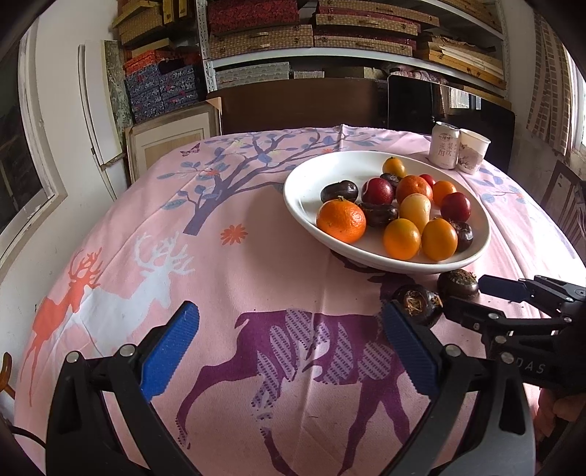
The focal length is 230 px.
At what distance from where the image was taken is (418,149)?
0.445m

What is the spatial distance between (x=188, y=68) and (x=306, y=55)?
669 millimetres

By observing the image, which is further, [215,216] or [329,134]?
[329,134]

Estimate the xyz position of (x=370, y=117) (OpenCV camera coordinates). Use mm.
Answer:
(419, -644, 996)

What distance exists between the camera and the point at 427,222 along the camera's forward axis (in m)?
0.191

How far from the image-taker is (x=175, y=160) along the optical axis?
1.558 feet

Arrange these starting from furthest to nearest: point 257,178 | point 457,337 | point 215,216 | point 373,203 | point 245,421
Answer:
point 257,178, point 215,216, point 373,203, point 457,337, point 245,421

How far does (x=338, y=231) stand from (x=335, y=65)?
1257 mm

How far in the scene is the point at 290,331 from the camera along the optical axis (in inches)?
6.36

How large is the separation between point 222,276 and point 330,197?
0.136 m

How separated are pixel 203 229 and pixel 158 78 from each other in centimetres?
135.4

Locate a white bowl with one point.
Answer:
[300,205]

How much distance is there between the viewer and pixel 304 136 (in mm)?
494

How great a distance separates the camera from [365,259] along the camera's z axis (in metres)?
0.162

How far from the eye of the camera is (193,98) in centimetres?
102.9

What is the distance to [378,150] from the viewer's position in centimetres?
42.2

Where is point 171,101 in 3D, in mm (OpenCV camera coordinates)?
(-716, -837, 1028)

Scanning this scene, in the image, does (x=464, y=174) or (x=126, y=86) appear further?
(x=126, y=86)
